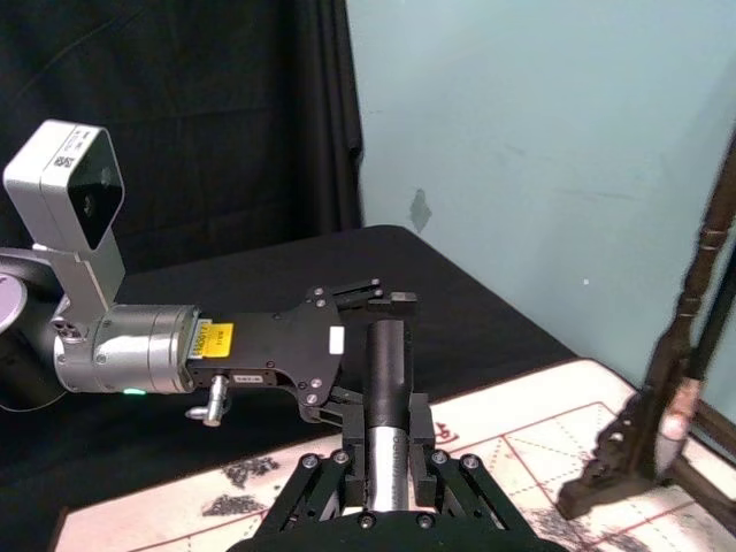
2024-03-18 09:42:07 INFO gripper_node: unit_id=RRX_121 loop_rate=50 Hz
Input: what depth is the surface at (695, 484) at
Report lengths in millimeters.
Output: approx. 262 mm
Input: i need the depth for the spot at (386, 368)
Report lengths in millimeters.
Output: approx. 165 mm
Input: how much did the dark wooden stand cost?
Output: Can't tell, the photo doesn't show its price.
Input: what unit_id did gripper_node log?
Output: RRX_121
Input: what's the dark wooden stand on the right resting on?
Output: It's resting on the white board with red lines printed on it.
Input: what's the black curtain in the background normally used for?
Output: A curtain like that is normally used to block light or screen off an area.
Input: Measure the spot at (386, 368) to the surface at (695, 484), straight line. Report lengths in millimeters.
Output: approx. 227 mm
